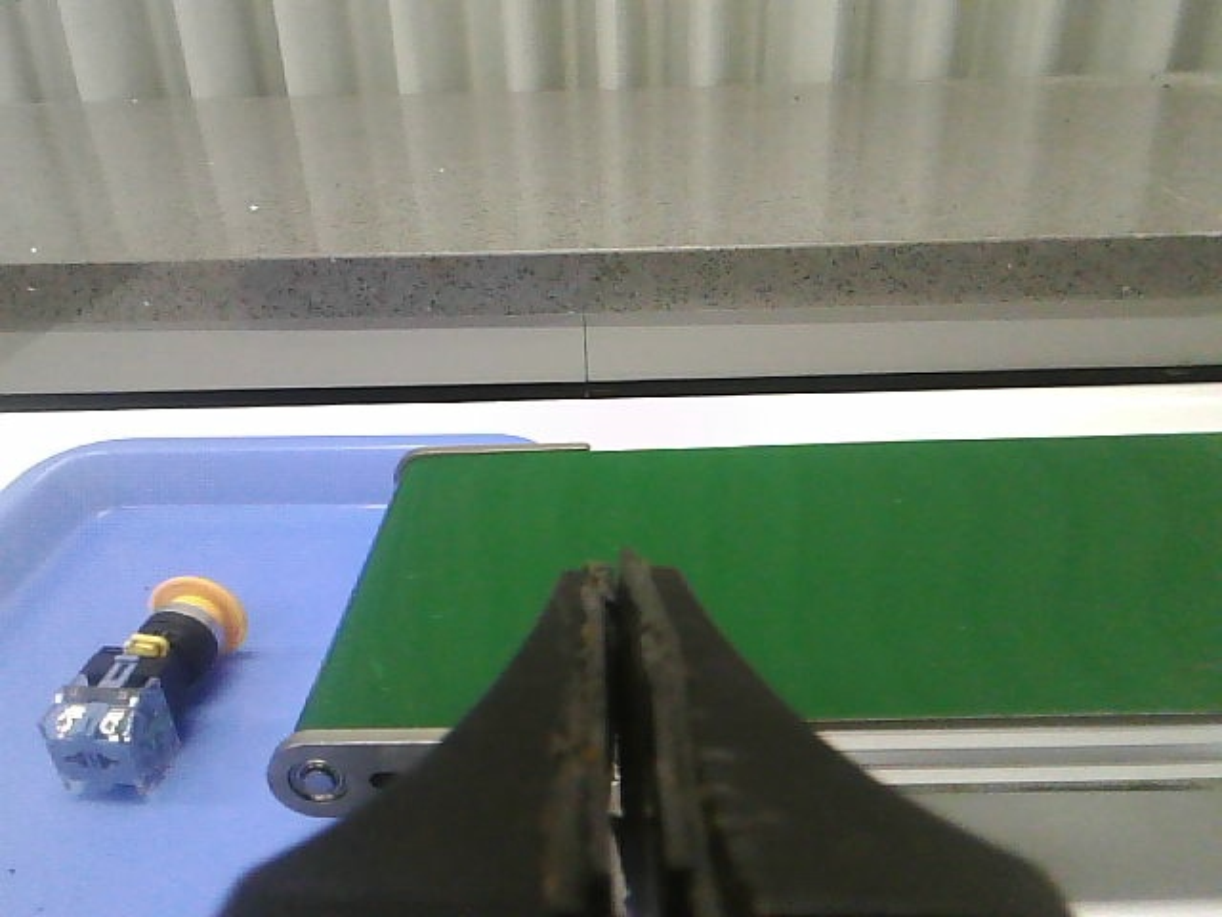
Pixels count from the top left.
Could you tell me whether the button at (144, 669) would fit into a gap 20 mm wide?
No
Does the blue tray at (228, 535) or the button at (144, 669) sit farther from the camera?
The blue tray is more distant.
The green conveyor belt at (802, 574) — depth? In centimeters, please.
Somewhere near 30.6 cm.
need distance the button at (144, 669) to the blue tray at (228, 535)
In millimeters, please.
It comes to 135 mm.
